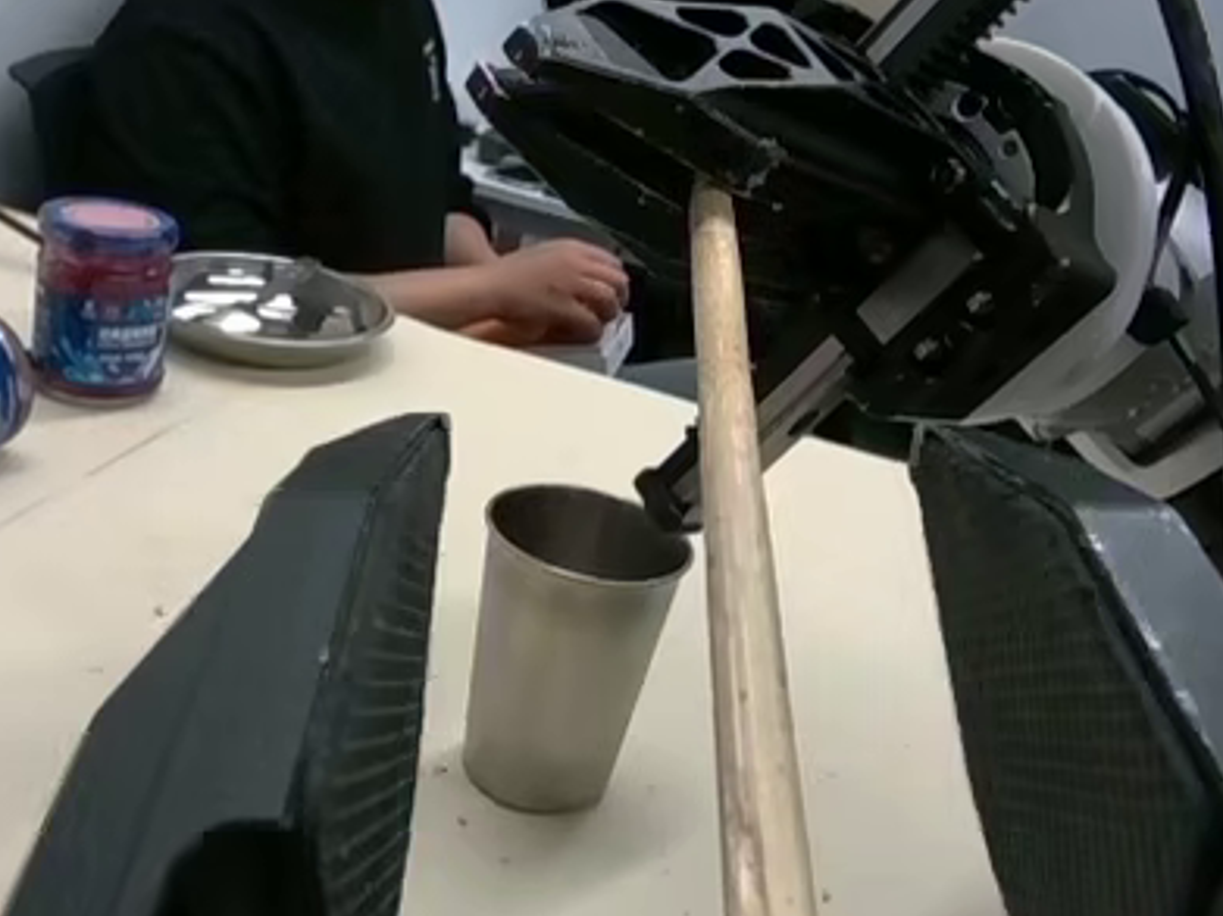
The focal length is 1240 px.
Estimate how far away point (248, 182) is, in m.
0.988
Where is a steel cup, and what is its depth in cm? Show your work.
Pixel: (564, 636)
Endpoints: (500, 802), (603, 493)
Apparent size = √((603 − 500)² + (802 − 493)²) = 326 px
True size ≈ 9.7 cm
Distance = focal length × true size / apparent size = 1240 × 9.7 / 326 = 36.9 cm
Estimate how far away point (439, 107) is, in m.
1.189
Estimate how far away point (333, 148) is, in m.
1.022
